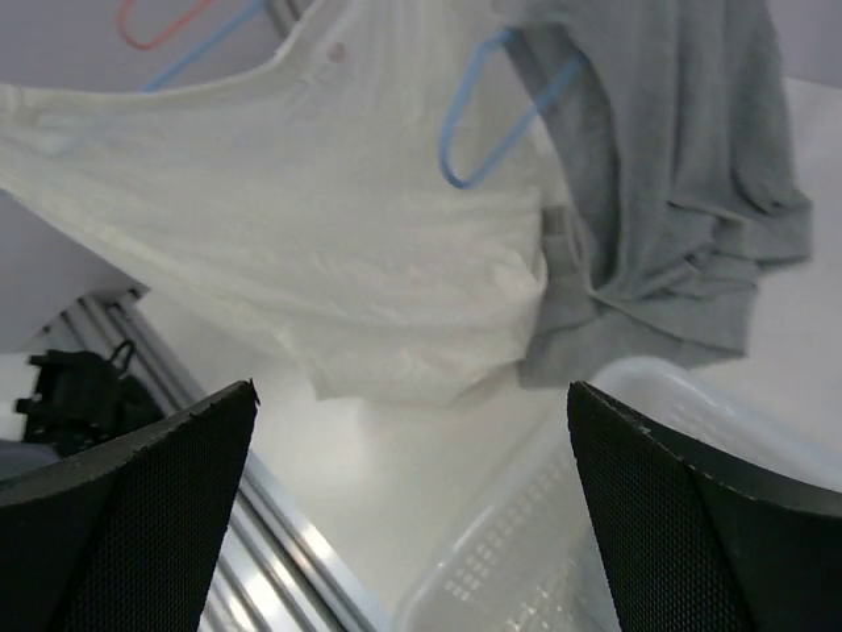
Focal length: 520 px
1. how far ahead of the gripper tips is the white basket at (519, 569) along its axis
roughly 2.3 centimeters
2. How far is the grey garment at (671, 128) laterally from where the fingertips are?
right 17.2 centimeters
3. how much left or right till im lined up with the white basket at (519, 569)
right 7.7 centimeters
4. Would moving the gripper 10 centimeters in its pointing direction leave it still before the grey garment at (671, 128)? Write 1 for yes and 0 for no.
1
